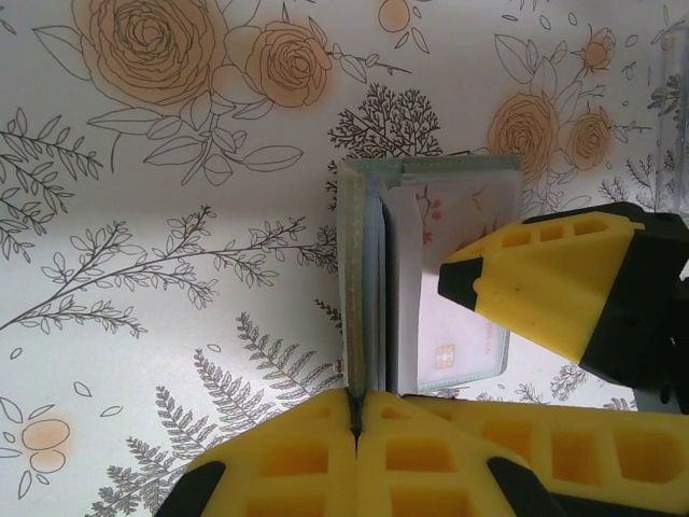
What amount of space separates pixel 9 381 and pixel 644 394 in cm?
21.0

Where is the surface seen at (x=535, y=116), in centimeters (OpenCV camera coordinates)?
(8.2, -6.2, 18.2)

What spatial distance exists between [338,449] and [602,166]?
20.4cm

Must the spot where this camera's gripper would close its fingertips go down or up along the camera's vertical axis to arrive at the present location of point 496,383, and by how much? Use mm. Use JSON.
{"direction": "down", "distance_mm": 29}

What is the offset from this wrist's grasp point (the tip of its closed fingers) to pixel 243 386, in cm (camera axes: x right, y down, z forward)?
(-4.1, 1.4, 6.5)

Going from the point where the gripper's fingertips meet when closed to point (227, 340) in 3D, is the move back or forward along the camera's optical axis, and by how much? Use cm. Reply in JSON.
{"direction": "forward", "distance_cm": 5.8}

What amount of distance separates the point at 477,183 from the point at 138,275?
0.412 feet

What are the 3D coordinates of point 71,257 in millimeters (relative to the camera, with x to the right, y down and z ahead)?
(-84, 0, 126)

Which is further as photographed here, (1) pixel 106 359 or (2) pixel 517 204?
(2) pixel 517 204

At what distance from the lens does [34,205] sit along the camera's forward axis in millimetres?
119

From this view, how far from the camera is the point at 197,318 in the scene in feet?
0.48

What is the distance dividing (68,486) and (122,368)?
0.148 feet

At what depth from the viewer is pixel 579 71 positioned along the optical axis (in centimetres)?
18.6

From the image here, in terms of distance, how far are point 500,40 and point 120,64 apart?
0.14 m

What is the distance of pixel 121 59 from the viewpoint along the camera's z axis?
0.12 meters

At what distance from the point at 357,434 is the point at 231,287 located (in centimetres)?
8.9

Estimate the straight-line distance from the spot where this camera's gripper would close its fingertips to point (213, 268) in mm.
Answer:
76

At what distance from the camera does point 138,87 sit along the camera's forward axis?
4.82 inches

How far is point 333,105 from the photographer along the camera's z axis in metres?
0.15

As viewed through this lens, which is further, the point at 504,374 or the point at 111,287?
the point at 504,374

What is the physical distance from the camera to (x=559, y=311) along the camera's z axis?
14.7 centimetres

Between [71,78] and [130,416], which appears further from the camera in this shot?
[130,416]

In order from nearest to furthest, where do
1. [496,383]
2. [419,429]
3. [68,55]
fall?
[419,429] < [68,55] < [496,383]

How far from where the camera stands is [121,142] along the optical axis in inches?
4.88

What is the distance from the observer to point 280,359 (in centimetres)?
16.2

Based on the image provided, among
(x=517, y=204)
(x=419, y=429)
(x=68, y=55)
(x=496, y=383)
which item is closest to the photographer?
(x=419, y=429)

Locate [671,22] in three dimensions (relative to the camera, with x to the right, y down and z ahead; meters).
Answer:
(0.155, -0.114, 0.200)
